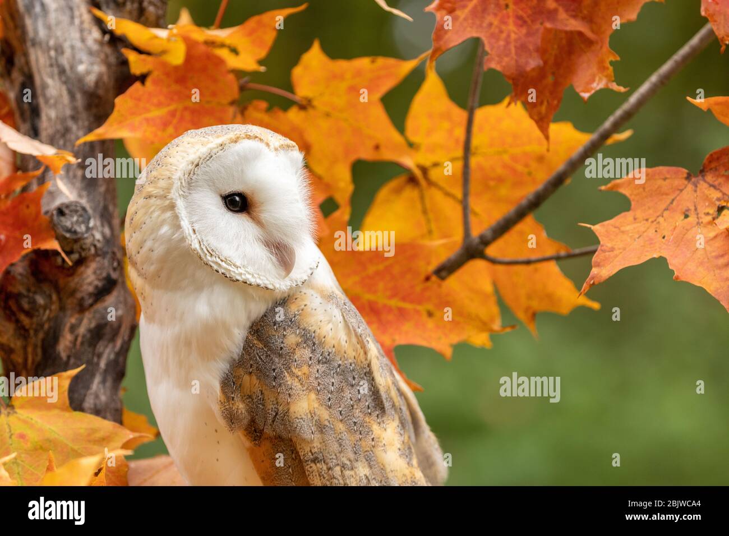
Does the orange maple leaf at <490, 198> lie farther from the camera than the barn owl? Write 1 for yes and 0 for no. 1
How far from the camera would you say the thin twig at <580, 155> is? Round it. Approx. 20 inches.
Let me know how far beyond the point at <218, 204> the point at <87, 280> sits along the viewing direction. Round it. Approx. 3 inches.
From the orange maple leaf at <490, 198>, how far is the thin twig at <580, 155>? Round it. Approx. 3 inches.
